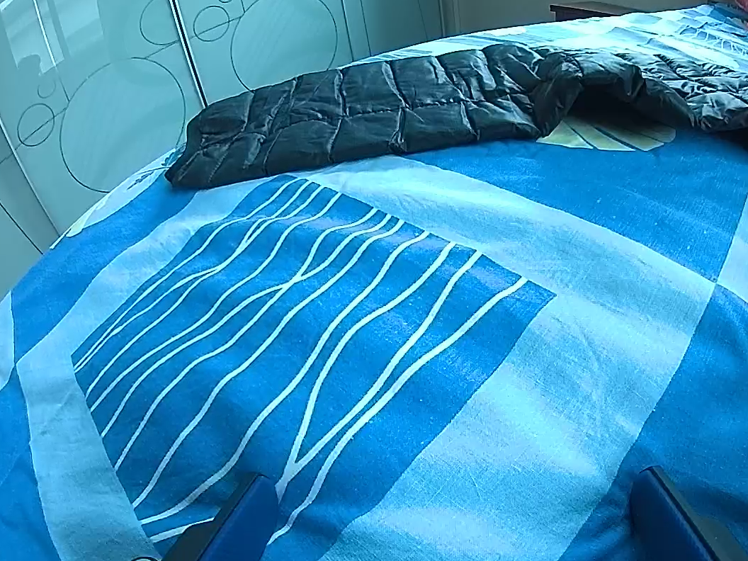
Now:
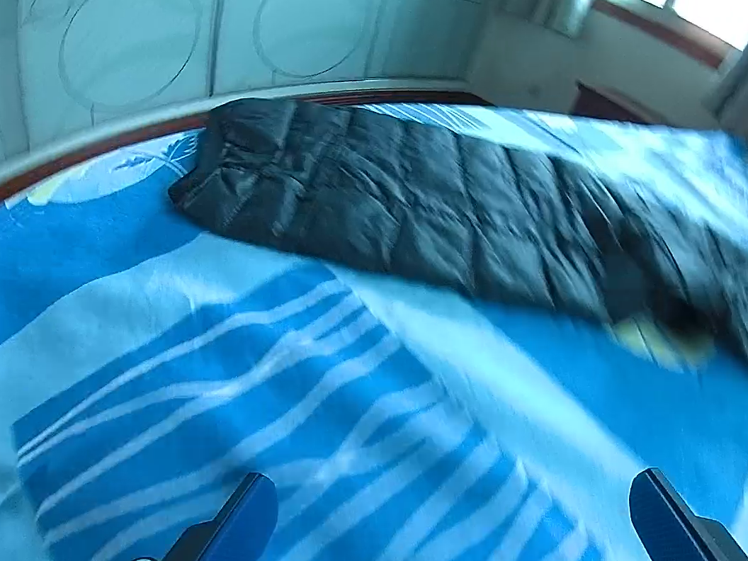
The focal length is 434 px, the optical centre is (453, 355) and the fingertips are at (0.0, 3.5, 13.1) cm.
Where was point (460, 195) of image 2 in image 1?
[393, 95]
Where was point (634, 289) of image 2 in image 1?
[548, 98]
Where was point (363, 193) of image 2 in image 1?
[310, 120]
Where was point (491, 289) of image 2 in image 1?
[419, 141]
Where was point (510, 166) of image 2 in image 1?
[440, 65]
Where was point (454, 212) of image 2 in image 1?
[386, 106]
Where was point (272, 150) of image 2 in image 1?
[239, 124]
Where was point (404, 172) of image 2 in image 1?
[342, 98]
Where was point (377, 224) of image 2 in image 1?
[321, 134]
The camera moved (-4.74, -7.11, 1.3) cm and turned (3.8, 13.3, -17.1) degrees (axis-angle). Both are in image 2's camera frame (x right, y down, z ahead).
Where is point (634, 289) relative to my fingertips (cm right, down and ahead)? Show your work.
Match in image 1: (548, 98)
Lens distortion: too large to triangulate
Depth by eye ≈ 20.8 cm
Right of the camera ≈ 9.3 cm
Down from the camera ≈ -3.4 cm
Offset = (right, down, depth) − fingertips = (9.3, -3.4, 20.8) − (0.0, 3.5, 13.1) = (9.3, -6.9, 7.7) cm
If I closed now, would that point be between the fingertips? no
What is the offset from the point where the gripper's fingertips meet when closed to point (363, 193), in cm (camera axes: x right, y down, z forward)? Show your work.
Match in image 1: (310, 120)
Lens distortion: too large to triangulate
Depth by eye ≈ 19.0 cm
Right of the camera ≈ -4.2 cm
Down from the camera ≈ -7.6 cm
Offset = (right, down, depth) − fingertips = (-4.2, -7.6, 19.0) − (0.0, 3.5, 13.1) = (-4.2, -11.1, 5.9) cm
If I closed now, would that point be between the fingertips? no
